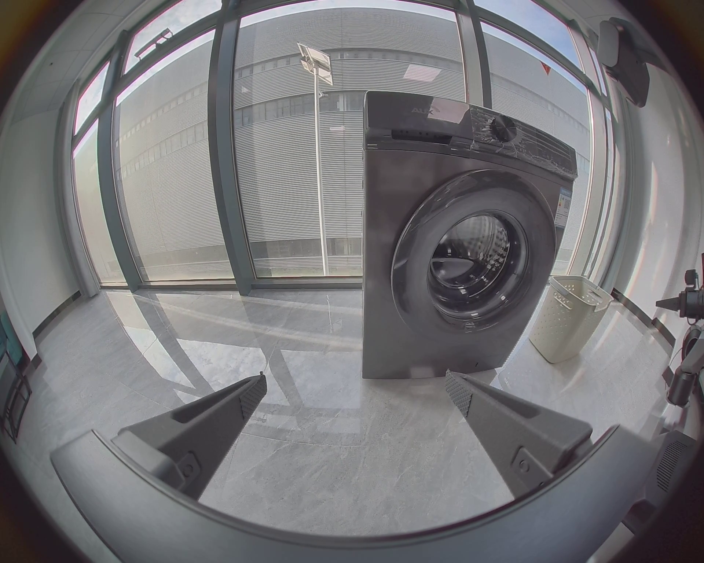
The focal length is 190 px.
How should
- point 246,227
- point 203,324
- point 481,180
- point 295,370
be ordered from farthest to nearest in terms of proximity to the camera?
point 246,227 > point 203,324 > point 295,370 > point 481,180

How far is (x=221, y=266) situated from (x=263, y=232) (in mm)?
461

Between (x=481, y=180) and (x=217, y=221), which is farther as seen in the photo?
(x=217, y=221)

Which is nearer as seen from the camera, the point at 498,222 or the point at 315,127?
the point at 498,222

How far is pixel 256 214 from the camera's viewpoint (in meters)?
1.101

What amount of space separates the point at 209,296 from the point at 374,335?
4.229 feet

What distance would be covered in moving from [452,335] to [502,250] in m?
0.289

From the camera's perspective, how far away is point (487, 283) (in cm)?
48.5

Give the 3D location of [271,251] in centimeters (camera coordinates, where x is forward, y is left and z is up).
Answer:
(122.2, 54.1, 20.4)

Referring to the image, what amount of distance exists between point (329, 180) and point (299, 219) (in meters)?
0.299

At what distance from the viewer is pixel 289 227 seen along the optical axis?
1.143 meters

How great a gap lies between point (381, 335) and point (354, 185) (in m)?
0.860

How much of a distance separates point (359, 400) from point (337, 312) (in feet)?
1.719

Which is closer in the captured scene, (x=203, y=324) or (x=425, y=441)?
(x=425, y=441)

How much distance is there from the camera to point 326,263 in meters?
1.260

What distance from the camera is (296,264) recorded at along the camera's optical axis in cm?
126.8

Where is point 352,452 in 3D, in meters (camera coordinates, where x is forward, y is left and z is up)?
(0.435, -0.003, -0.495)

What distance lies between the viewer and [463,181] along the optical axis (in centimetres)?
33.3

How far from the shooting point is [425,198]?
0.359 metres

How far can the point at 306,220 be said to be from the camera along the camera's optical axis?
3.676ft

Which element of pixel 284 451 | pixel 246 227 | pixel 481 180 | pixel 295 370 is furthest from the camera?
pixel 246 227

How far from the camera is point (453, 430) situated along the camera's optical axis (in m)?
0.463

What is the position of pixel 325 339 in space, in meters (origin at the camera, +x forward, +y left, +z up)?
(0.856, 0.121, -0.271)
